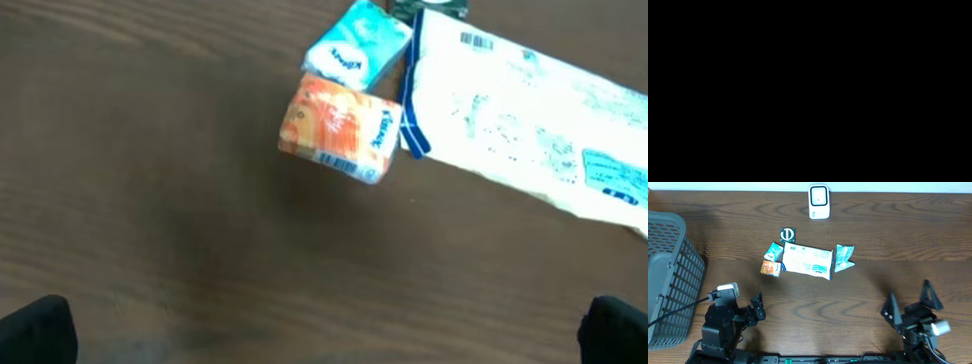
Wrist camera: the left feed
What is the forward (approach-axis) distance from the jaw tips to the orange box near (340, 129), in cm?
About 24.2 cm.

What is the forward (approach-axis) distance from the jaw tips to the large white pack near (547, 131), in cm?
About 25.9 cm.

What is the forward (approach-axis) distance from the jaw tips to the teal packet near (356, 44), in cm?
About 29.7 cm.

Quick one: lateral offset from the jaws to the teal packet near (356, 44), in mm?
23 mm right.

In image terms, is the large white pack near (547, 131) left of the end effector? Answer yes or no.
No.

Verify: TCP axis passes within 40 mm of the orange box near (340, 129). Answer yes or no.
No.

